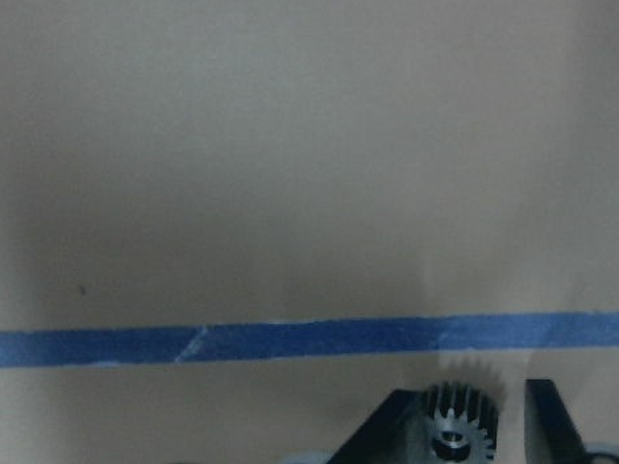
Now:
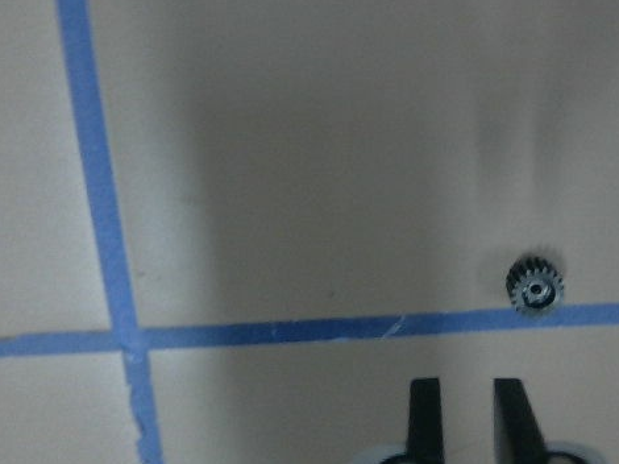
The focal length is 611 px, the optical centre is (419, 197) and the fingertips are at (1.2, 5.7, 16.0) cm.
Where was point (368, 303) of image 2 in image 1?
[144, 308]
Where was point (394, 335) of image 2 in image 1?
[194, 359]
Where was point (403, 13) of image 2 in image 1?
out of view
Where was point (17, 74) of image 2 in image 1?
out of view
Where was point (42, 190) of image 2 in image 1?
out of view
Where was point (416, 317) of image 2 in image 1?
[227, 330]
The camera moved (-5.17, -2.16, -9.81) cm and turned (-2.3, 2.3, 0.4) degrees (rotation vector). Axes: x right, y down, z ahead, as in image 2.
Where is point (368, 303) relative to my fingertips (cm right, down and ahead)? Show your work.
In image 1: (144, 308)
Lens distortion: small
With the camera's turn undone = (144, 308) rotated by (2.3, -2.3, -0.4) degrees = (117, 287)
Parallax in x = 117 - 368 = -251 px
Pixels from centre = 117 - 419 = -302 px
Depth = (focal length * move right - pixels from centre * move ahead) / parallax = (611 * (-5.17) - (-302) * (-9.81)) / (-251) = (-3158.87 - 2962.62) / (-251) = -6121.49 / (-251) = 24.4 cm
Right of the camera = (x - centre x) * depth / focal length = (368 - 419) * 24.4 / 611 = -2.0 cm
Down from the camera = (y - centre y) * depth / focal length = (303 - 197) * 24.4 / 611 = 4.2 cm
Offset = (right, down, depth) - fingertips = (-2.0, 4.2, 24.4) - (1.2, 5.7, 16.0) = (-3.2, -1.5, 8.4) cm
Between the fingers? no
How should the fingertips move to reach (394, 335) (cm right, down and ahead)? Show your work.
In image 1: (194, 359)
Lens distortion: small
With the camera's turn undone = (194, 359) rotated by (2.3, -2.3, -0.4) degrees = (169, 337)
Parallax in x = 169 - 394 = -225 px
Pixels from centre = 169 - 419 = -250 px
Depth = (focal length * move right - pixels from centre * move ahead) / parallax = (611 * (-5.17) - (-250) * (-9.81)) / (-225) = (-3158.87 - 2452.5) / (-225) = -5611.37 / (-225) = 24.9 cm
Right of the camera = (x - centre x) * depth / focal length = (394 - 419) * 24.9 / 611 = -1.0 cm
Down from the camera = (y - centre y) * depth / focal length = (335 - 197) * 24.9 / 611 = 5.6 cm
Offset = (right, down, depth) - fingertips = (-1.0, 5.6, 24.9) - (1.2, 5.7, 16.0) = (-2.2, -0.1, 8.9) cm
Between the fingers? no
